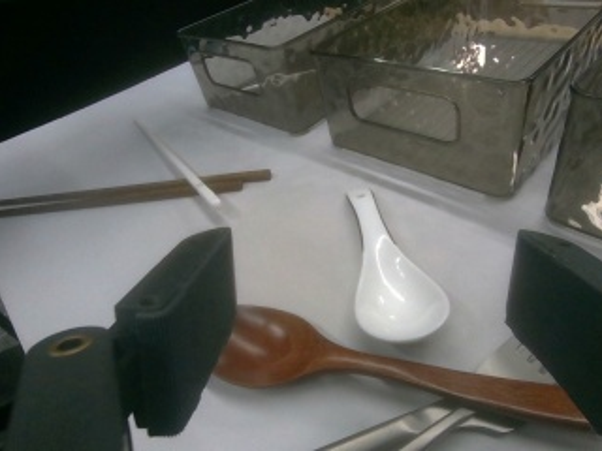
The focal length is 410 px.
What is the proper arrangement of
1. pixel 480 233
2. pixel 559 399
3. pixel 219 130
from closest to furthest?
pixel 559 399 < pixel 480 233 < pixel 219 130

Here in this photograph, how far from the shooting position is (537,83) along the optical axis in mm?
197

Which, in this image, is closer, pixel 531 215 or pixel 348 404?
pixel 348 404

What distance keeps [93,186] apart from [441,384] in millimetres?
329

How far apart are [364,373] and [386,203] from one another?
0.13 metres

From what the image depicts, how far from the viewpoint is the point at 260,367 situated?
18.1cm

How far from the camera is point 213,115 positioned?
0.42m

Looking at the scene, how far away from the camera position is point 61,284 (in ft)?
0.91

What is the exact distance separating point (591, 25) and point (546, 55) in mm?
167

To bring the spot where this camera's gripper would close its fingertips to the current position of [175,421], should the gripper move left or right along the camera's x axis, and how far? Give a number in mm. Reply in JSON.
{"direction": "left", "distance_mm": 39}

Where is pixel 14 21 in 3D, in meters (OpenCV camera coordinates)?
(-0.511, -0.366, 0.773)

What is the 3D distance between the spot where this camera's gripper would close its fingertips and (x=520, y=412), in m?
0.09

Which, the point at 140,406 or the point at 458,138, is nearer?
the point at 140,406

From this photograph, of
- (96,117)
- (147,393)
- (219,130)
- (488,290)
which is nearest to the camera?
(147,393)

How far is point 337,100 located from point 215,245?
22.8 centimetres

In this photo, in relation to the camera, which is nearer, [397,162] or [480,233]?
[480,233]

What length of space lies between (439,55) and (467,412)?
36.3 centimetres

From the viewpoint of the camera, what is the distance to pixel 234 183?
1.035 ft

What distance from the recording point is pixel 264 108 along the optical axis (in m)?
0.36

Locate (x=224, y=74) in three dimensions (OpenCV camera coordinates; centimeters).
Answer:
(-6.9, -13.8, 37.9)

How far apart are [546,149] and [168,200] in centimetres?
27.1

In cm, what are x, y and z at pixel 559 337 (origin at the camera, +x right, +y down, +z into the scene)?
(5.2, 2.3, 7.9)

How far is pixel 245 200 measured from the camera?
0.989ft

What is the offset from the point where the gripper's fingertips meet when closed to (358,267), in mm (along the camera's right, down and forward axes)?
(15, 17, 118)

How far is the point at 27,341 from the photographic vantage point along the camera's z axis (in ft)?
0.81

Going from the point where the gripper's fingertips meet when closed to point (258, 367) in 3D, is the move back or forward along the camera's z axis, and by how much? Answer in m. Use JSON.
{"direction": "forward", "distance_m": 0.070}

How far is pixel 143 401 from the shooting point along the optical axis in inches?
2.74
